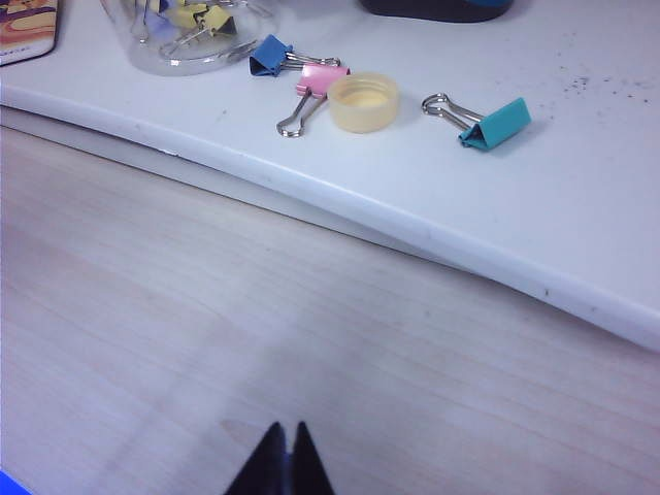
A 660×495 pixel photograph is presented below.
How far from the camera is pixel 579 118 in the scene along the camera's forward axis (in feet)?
0.68

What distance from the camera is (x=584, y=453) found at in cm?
17.2

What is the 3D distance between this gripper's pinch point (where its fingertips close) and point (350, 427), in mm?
99

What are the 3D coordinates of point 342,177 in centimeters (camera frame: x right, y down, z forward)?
(0.3, -2.9, 20.0)

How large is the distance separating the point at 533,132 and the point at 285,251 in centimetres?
13.3

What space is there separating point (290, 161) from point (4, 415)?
170 millimetres

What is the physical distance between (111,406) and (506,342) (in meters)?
0.17

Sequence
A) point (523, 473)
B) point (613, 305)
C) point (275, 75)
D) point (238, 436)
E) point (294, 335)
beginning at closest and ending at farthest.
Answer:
point (613, 305) → point (523, 473) → point (238, 436) → point (294, 335) → point (275, 75)

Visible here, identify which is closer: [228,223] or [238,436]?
[238,436]

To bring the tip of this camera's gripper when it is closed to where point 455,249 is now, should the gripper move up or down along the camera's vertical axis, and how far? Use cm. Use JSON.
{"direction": "up", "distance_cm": 3.6}

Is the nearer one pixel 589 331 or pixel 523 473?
pixel 523 473

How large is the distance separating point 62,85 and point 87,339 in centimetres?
15.8

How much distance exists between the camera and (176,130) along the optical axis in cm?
23.7

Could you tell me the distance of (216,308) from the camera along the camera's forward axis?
23.2cm

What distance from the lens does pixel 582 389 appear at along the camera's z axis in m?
0.19

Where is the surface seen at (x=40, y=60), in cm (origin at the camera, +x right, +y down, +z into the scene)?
(-19.3, -12.2, 30.8)

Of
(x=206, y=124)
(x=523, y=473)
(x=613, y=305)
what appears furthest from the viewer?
(x=206, y=124)

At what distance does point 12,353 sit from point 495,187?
0.24 meters

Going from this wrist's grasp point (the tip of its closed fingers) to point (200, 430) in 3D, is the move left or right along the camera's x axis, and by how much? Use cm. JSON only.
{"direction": "left", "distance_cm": 4.7}

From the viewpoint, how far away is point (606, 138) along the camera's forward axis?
0.645ft

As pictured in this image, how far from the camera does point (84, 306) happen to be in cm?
24.3

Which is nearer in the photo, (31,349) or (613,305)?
(613,305)

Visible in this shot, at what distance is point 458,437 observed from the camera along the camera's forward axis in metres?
0.18

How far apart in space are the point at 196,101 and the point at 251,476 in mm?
218

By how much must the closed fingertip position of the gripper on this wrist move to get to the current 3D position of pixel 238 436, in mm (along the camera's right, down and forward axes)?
(-30, 40, 94)

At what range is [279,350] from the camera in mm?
213

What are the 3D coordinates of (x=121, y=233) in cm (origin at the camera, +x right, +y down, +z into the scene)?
(-12.5, -0.7, 27.5)
